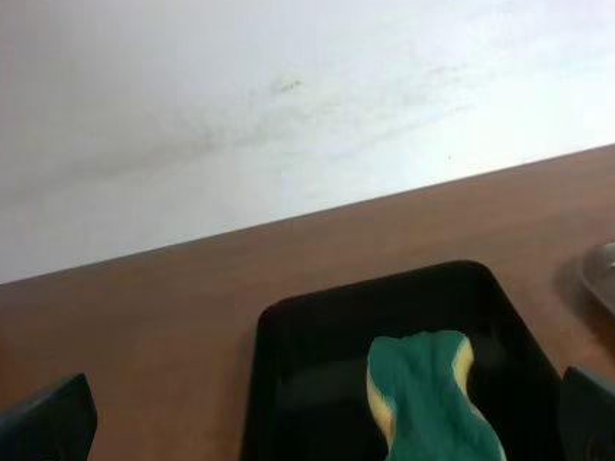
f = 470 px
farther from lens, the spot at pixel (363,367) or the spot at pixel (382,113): spot at pixel (382,113)
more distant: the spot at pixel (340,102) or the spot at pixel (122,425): spot at pixel (340,102)
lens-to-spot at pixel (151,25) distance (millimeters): 546
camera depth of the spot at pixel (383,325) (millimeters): 388
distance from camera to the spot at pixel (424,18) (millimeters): 535
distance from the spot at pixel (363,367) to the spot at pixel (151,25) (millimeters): 447
